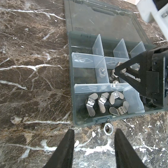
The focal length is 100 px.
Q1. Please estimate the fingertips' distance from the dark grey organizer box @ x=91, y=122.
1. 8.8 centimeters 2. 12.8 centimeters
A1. 1.

